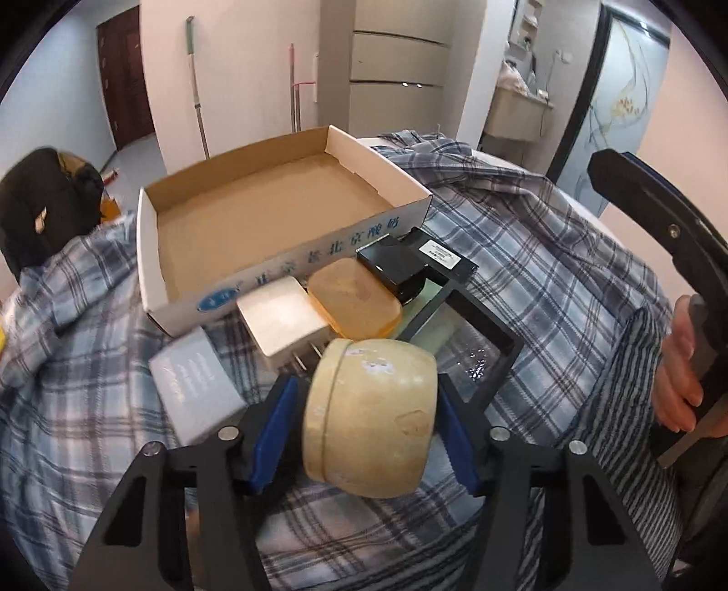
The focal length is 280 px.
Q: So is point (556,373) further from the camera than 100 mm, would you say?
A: Yes
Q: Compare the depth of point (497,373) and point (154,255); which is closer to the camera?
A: point (497,373)
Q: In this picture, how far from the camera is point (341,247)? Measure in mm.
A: 206
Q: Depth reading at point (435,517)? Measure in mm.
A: 117
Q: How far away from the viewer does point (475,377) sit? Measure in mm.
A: 177
